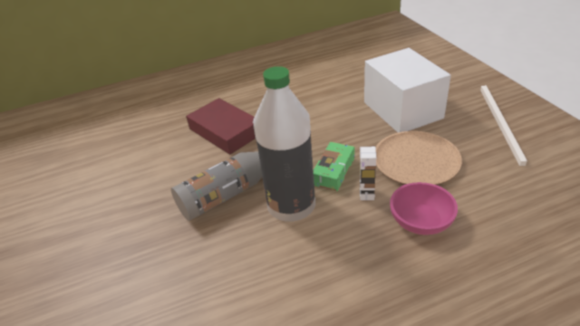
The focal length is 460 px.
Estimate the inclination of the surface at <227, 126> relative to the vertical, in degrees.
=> Roughly 90 deg
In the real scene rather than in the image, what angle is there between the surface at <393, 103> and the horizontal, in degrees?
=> Roughly 90 deg
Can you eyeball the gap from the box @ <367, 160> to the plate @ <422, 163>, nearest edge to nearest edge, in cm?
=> Roughly 3 cm
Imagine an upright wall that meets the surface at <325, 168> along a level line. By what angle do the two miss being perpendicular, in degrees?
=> Roughly 0 deg
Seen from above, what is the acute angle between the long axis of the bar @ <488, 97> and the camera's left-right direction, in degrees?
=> Roughly 87 deg
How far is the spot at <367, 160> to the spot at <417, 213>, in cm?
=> Roughly 10 cm
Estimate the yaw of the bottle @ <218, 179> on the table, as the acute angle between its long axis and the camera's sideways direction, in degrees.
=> Roughly 37 deg
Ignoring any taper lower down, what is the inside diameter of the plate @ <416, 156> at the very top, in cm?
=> Roughly 12 cm
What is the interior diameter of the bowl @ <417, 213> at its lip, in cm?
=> Roughly 8 cm
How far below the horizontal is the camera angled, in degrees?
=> Roughly 40 deg
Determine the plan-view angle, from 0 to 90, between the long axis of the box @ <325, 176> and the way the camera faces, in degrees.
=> Roughly 28 deg
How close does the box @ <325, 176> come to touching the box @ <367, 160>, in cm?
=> Roughly 3 cm
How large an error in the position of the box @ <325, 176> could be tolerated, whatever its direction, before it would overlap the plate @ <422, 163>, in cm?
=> Roughly 3 cm
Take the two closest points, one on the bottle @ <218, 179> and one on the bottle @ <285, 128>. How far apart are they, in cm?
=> Roughly 2 cm
